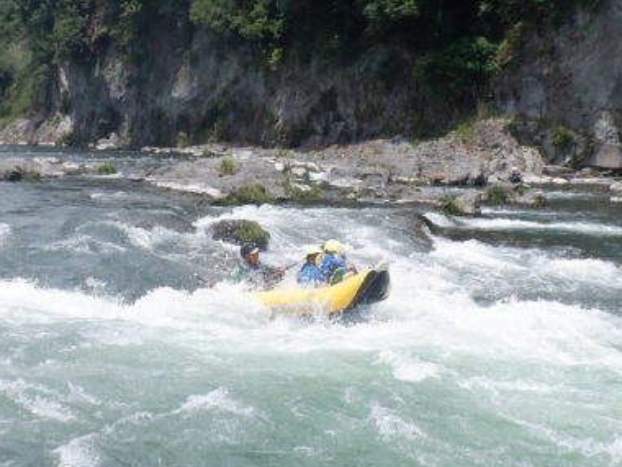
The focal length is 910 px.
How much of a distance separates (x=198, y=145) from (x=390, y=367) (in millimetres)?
33244

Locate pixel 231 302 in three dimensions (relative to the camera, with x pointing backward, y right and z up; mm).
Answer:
(-13987, -1216, -1047)

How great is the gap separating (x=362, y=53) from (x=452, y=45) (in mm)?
4266

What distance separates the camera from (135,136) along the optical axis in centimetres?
4703

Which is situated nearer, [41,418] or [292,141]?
[41,418]

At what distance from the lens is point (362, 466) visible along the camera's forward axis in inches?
324

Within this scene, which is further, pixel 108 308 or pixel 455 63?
pixel 455 63

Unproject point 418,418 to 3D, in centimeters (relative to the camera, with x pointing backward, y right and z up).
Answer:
(-933, 110, -188)

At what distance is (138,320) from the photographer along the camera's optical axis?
1298 cm

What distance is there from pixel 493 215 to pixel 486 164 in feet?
25.5

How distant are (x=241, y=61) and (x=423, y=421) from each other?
33.2 metres

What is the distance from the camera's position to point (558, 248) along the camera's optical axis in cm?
1833

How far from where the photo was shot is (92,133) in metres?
49.8

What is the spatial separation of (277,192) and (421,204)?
3.96 meters

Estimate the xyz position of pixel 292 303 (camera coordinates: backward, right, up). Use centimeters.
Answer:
(-1298, -27, -100)

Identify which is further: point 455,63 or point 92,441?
point 455,63

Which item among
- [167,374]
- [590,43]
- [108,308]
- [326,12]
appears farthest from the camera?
[326,12]

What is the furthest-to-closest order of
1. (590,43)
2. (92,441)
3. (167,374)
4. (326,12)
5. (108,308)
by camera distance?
(326,12) > (590,43) > (108,308) > (167,374) > (92,441)

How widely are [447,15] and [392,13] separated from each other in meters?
3.18

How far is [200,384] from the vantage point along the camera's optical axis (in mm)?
10303

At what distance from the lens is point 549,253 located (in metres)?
17.8

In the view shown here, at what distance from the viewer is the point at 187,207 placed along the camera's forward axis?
2244 centimetres

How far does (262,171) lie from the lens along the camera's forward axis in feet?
88.9
